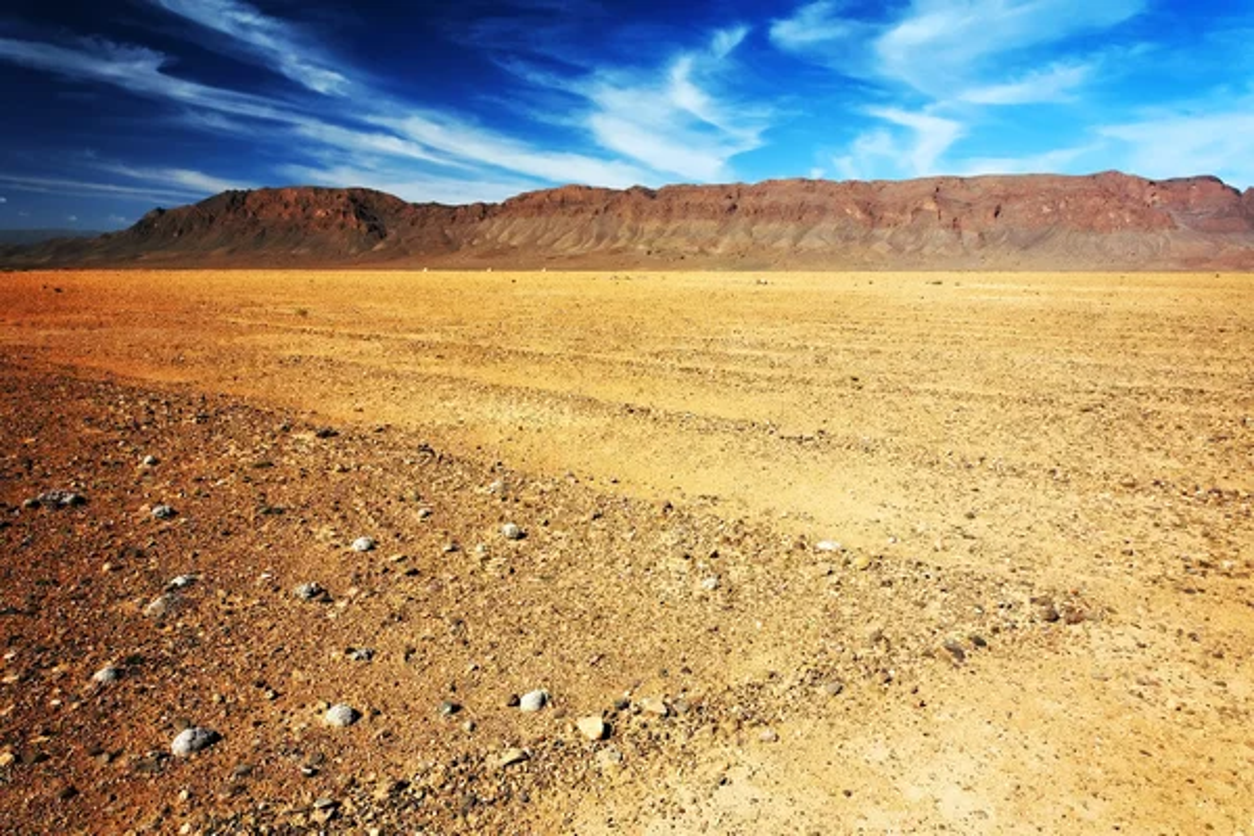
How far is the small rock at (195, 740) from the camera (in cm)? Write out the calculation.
Edges: (171, 754), (215, 731)
Physical span ≈ 23.1 cm
Apparent span = √((215 - 171)² + (754 - 731)²) = 50 px
Focal length ≈ 730 px
Depth = focal length · physical span / apparent span = 730 · 23.1 / 50 = 337.3 cm
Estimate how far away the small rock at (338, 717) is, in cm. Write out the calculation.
Edges: (322, 715), (360, 715)
Physical span ≈ 18.6 cm
Apparent span = 360 - 322 = 38 px
Depth = focal length · physical span / apparent span = 730 · 18.6 / 38 = 357.3 cm
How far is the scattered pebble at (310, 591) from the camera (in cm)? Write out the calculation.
Edges: (293, 593), (327, 590)
Physical span ≈ 22.6 cm
Apparent span = √((327 - 293)² + (593 - 590)²) = 34 px
Depth = focal length · physical span / apparent span = 730 · 22.6 / 34 = 485.2 cm
